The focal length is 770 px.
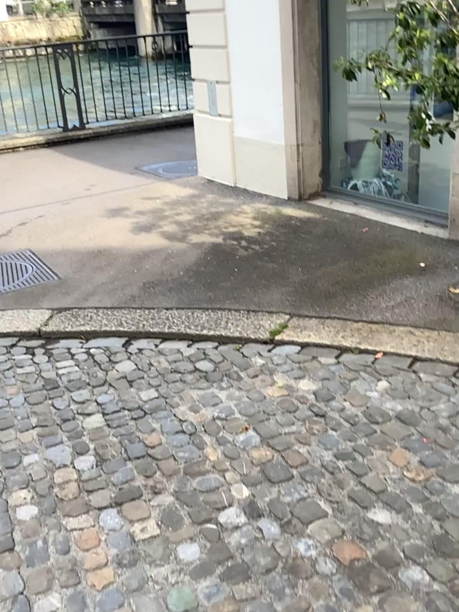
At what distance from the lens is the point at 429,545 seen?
2.26 metres

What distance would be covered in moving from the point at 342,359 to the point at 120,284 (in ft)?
5.98

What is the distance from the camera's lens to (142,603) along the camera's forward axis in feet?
7.13

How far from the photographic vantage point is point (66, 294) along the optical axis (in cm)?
481

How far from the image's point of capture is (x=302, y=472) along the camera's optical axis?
273 cm

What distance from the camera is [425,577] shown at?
6.99ft

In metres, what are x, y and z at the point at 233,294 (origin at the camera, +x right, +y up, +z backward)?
(0.02, 0.07, -4.49)

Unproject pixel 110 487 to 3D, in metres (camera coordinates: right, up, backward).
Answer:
(-0.43, -0.65, -2.79)

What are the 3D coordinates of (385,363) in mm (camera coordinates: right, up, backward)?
(717, -264, -3516)

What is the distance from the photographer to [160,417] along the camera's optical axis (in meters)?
3.26

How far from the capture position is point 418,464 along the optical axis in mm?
2684

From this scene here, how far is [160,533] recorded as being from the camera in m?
2.49

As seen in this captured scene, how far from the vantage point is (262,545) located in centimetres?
236
